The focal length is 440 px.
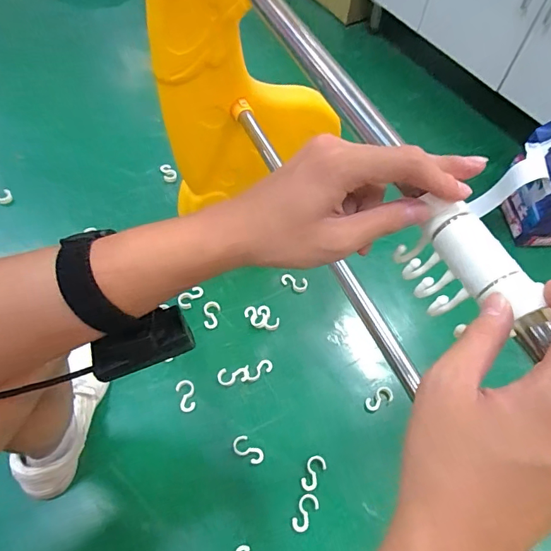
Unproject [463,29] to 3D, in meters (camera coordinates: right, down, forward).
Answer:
(0.580, -0.755, 1.354)

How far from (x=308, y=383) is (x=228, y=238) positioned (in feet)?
2.149

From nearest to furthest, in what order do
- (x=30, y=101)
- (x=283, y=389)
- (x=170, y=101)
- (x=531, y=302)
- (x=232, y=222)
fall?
(x=531, y=302), (x=232, y=222), (x=170, y=101), (x=283, y=389), (x=30, y=101)

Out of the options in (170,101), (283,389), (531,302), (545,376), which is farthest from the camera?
(283,389)

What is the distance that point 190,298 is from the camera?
3.187 feet

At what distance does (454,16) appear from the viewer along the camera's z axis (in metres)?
1.354

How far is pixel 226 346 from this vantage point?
0.910 m

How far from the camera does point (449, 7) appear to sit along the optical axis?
136.1cm

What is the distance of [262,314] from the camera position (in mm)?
953

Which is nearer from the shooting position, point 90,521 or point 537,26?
point 90,521

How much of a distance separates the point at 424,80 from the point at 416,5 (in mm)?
235

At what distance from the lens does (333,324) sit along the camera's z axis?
0.934 m

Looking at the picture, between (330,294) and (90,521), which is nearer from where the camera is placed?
(90,521)

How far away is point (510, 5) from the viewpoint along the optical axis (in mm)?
1194

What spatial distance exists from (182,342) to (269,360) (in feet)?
1.924

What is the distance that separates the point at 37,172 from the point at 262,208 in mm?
1282

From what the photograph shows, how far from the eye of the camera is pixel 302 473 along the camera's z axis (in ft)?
2.577

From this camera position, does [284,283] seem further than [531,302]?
Yes

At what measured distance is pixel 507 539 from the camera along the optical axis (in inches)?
7.03

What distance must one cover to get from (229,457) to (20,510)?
34.3 centimetres

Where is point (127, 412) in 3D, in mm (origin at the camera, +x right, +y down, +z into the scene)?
(-272, 254, 826)

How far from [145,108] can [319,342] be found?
38.04 inches

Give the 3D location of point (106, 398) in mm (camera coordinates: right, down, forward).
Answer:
(-311, 228, 829)
